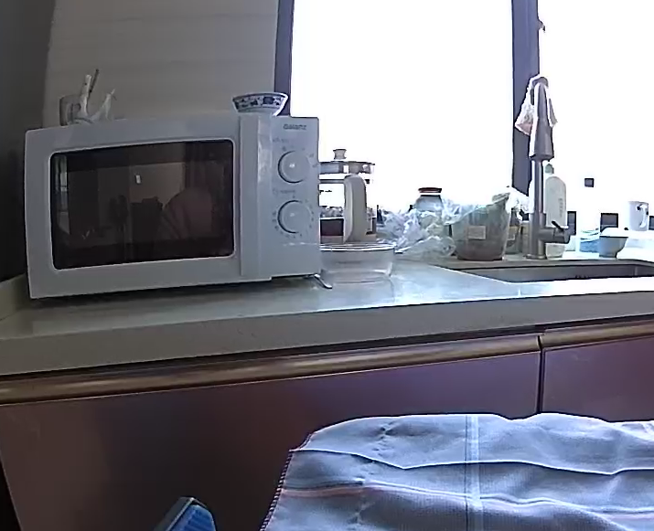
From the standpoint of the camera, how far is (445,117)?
1.423 meters

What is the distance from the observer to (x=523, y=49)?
144.9cm

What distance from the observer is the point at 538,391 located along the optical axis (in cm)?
73.4

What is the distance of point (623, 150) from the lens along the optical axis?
62.85 inches

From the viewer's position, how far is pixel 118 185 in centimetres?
77.9

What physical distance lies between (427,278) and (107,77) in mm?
789

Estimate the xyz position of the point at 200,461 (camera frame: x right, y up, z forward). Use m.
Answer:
(-0.155, -0.223, 0.623)

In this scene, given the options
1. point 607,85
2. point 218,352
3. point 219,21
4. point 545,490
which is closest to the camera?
point 545,490

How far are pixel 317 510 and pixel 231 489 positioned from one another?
329 mm

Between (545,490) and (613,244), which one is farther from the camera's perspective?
(613,244)

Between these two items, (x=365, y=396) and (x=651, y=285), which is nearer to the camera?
(x=365, y=396)

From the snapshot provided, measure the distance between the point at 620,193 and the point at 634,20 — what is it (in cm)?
68.4

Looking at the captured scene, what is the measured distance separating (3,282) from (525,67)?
1373mm

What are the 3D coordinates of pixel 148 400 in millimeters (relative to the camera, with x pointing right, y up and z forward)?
(-206, -144, 602)

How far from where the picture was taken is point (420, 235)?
123.4 cm

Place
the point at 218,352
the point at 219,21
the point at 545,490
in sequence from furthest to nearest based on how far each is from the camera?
the point at 219,21
the point at 218,352
the point at 545,490

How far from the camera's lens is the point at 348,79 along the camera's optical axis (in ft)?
4.456

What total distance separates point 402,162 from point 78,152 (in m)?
0.851

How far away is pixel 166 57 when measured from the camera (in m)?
1.119

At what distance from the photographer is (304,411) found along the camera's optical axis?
64.8 centimetres

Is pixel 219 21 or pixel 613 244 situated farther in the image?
pixel 613 244

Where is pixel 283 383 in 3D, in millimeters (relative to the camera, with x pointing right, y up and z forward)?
(-52, -134, 639)

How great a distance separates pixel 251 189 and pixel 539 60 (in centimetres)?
108.3
